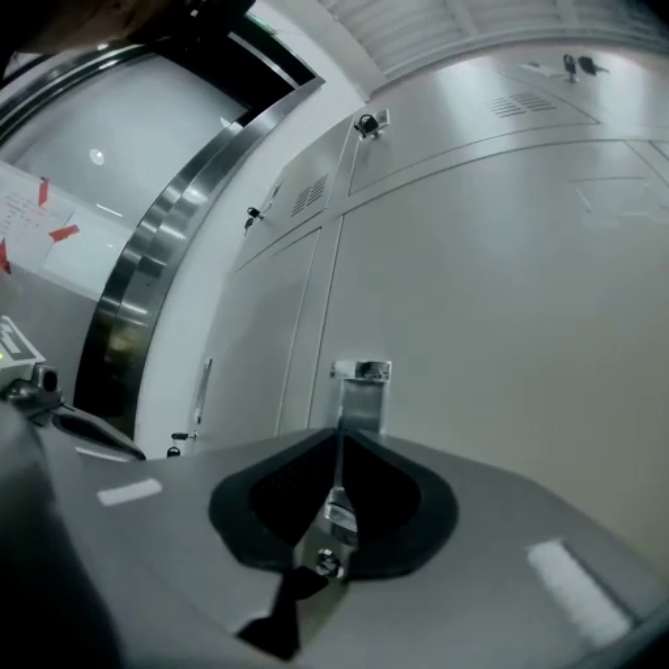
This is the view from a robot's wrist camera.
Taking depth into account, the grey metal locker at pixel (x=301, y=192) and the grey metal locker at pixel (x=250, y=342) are 10.2 inches apart.
